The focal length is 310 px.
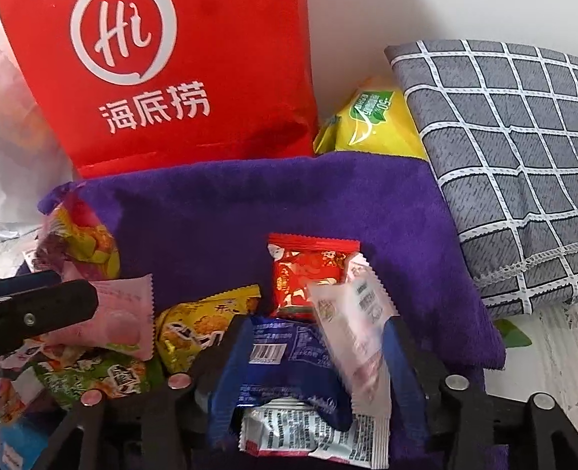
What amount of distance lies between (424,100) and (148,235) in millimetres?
236

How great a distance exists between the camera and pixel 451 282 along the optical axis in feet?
0.466

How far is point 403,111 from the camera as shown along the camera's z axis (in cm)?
21.3

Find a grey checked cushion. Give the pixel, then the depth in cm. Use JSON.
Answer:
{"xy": [547, 169], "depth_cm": 17.1}

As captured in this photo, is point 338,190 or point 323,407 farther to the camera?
point 338,190

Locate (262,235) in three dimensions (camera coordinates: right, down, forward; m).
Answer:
(-0.018, 0.000, 0.212)

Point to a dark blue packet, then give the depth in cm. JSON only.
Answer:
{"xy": [282, 364], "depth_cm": 12.4}

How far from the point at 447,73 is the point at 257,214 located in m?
0.189

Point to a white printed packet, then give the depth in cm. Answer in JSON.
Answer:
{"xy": [312, 436], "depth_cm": 11.7}

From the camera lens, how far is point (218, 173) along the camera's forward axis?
8.78 inches

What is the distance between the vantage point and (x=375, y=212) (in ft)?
0.644

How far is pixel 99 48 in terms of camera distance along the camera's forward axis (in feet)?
0.488

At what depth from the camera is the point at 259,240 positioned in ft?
0.689

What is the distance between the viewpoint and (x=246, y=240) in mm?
212

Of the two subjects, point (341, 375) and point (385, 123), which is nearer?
point (341, 375)

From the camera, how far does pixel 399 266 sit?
0.172m

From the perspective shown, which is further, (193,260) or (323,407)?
(193,260)

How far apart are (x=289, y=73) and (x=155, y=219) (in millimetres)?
154

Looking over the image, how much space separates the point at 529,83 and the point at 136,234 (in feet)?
1.201

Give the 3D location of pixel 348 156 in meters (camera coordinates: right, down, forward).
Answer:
(0.041, -0.055, 0.209)

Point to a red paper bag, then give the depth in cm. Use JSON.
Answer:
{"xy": [172, 44], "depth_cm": 15.3}
